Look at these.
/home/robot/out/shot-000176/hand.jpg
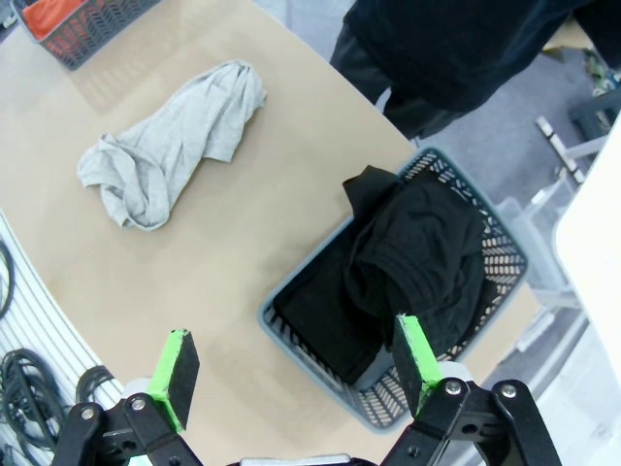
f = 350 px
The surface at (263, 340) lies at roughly 0.495 m from the camera.
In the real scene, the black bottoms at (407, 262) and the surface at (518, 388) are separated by 0.270 m, point to point.
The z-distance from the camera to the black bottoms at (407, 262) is 0.353 m.
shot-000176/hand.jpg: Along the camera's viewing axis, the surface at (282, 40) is 0.532 m out.
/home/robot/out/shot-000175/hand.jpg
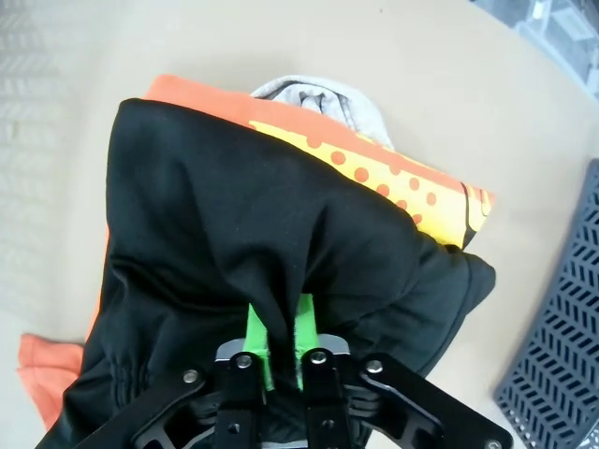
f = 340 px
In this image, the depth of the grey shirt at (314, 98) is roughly 0.153 m.
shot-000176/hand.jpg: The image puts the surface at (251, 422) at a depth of 0.484 m.
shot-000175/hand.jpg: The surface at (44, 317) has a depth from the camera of 0.211 m.
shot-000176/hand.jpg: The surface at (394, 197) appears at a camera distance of 0.387 m.
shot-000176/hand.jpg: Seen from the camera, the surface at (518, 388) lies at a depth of 0.087 m.
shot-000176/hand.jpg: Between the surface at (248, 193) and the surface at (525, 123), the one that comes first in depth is the surface at (248, 193).
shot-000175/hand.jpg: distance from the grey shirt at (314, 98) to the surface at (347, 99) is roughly 0.016 m
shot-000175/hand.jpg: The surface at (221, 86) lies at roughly 0.190 m from the camera.
